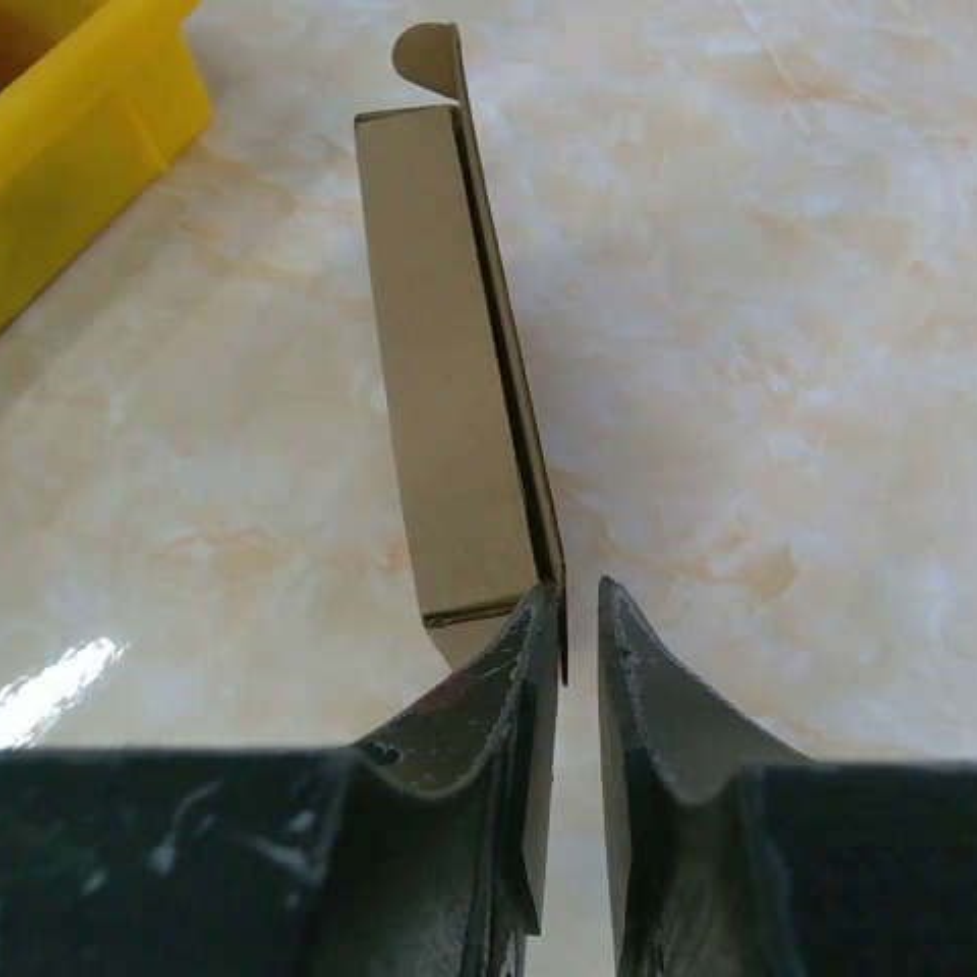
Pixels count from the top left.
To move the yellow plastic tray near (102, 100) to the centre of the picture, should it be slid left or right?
right

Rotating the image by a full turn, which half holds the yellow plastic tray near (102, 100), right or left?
left

